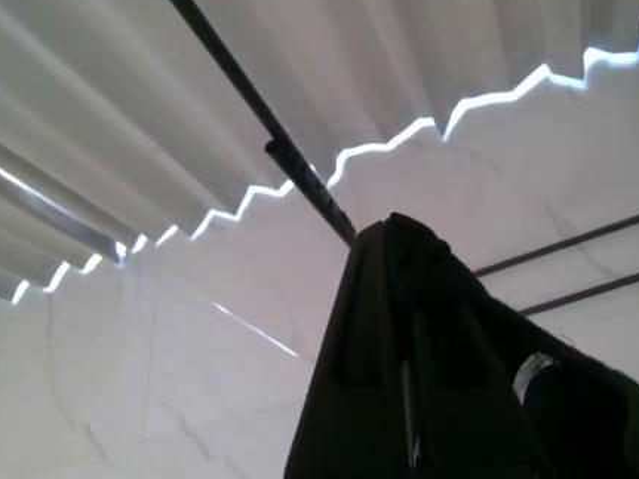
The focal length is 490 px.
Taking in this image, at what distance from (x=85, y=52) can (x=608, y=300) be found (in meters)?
1.39

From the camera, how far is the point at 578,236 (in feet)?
3.87

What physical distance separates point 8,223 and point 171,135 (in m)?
0.71

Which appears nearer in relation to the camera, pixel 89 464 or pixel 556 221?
pixel 556 221

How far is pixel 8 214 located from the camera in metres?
1.67

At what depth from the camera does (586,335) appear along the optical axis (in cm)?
106.4

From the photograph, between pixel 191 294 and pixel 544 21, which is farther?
pixel 191 294

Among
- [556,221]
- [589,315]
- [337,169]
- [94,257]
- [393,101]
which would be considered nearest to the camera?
[589,315]

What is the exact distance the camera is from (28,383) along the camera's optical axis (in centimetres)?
177.1

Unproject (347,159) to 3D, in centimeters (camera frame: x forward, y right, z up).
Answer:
(164.3, 9.9, 27.2)

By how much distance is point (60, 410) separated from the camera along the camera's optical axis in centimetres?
164.1

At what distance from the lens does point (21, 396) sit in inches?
69.06

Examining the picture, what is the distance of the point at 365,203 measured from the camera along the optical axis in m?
1.53

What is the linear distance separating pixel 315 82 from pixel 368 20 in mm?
230

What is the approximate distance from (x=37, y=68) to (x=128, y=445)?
3.486 ft

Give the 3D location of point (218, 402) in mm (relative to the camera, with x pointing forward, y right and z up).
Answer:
(1393, -286, -468)

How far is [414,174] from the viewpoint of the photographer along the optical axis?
1499 mm

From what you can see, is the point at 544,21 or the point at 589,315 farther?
the point at 544,21

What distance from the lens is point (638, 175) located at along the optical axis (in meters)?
1.19

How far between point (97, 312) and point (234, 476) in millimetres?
880

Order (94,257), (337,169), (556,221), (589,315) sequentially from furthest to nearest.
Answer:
1. (94,257)
2. (337,169)
3. (556,221)
4. (589,315)

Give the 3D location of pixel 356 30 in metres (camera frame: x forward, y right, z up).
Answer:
(1.232, 0.097, 0.533)

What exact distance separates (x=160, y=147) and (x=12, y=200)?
21.73 inches
